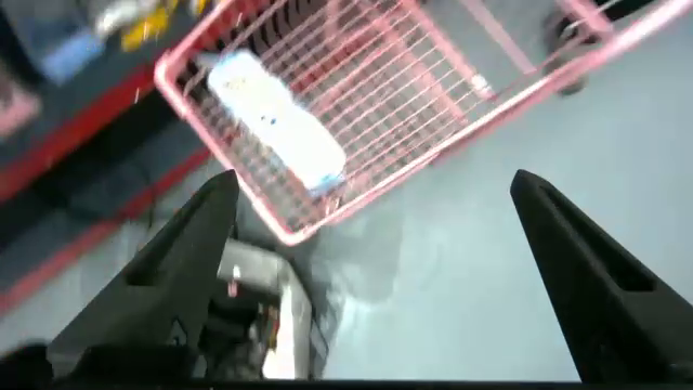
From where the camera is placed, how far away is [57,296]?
1.237 metres

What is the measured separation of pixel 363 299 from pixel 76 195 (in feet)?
3.255

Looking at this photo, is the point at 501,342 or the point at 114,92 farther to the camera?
the point at 501,342

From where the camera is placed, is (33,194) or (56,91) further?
(33,194)

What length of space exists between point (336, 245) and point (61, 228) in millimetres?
909

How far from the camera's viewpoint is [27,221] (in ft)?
3.814

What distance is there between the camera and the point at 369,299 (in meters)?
1.131

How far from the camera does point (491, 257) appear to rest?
1138 millimetres

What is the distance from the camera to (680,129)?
122.2 cm

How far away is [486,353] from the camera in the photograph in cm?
111.1

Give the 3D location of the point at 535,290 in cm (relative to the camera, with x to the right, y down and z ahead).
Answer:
(61.9, 30.7, 112.7)

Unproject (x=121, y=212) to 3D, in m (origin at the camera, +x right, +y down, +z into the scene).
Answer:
(-0.721, 0.057, 1.148)

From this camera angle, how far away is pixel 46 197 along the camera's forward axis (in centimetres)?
115.3

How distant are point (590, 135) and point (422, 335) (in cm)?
90.3

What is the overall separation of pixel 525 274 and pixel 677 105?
32.54 inches

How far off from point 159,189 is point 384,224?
0.738m

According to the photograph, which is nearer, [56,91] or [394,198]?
[56,91]

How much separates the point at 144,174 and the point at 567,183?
1418 millimetres

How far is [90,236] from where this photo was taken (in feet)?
3.818

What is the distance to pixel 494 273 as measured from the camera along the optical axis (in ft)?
3.719

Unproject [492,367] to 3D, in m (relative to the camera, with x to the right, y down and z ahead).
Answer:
(0.471, 0.545, 1.107)
